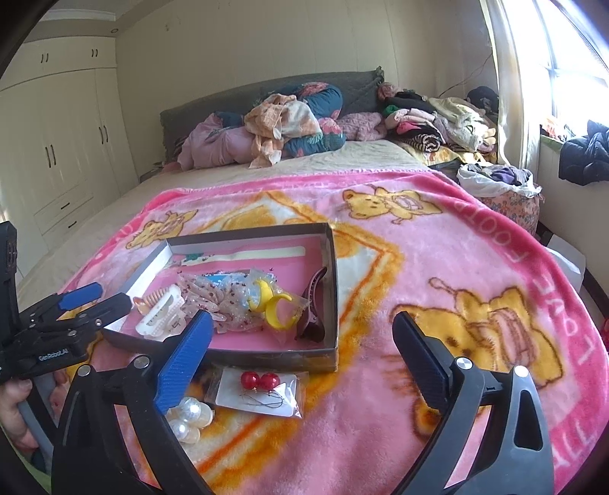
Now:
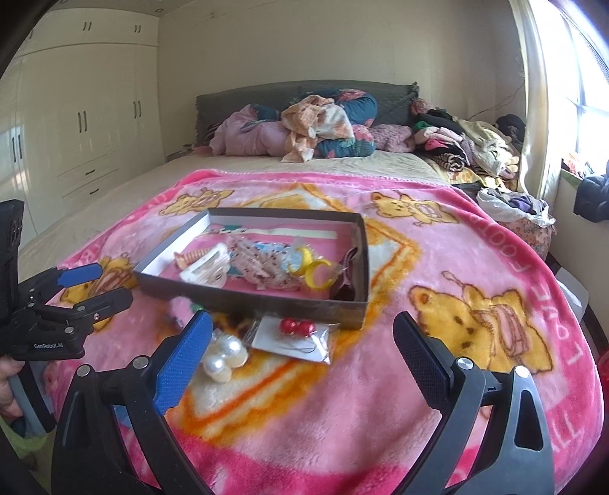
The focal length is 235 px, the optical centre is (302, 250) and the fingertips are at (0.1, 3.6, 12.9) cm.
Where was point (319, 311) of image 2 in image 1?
[281, 362]
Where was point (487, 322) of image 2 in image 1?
[487, 339]
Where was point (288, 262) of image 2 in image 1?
[247, 297]
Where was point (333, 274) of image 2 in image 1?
[296, 310]
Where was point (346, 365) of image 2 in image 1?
[319, 419]
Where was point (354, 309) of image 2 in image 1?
[322, 356]
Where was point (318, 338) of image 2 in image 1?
[285, 390]
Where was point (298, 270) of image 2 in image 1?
[259, 307]
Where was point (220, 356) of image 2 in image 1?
[182, 421]
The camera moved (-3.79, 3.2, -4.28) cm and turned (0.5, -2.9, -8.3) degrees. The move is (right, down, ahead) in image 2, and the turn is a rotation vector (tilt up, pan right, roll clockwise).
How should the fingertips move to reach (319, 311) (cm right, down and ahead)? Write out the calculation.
Same point in image 1: (281, 362)
Lens distortion: too large to triangulate
Depth ~ 22.1 cm
Right of the camera ~ 1.6 cm
Down from the camera ~ 6.0 cm
From the fingertips = (right, down, depth) - fingertips = (1.6, 6.0, 22.1) - (0.1, 3.6, 12.9) = (1.5, 2.4, 9.2) cm
If I closed now, would that point be between the fingertips? no
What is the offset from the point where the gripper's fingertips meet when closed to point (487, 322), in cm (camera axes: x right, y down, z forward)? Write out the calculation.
Same point in image 1: (487, 339)
Lens distortion: too large to triangulate
Depth ~ 19.8 cm
Right of the camera ~ 21.5 cm
Down from the camera ~ 8.4 cm
From the fingertips = (right, down, depth) - fingertips = (21.5, 8.4, 19.8) - (0.1, 3.6, 12.9) = (21.4, 4.8, 6.9) cm
If I closed now, would that point be between the fingertips? no
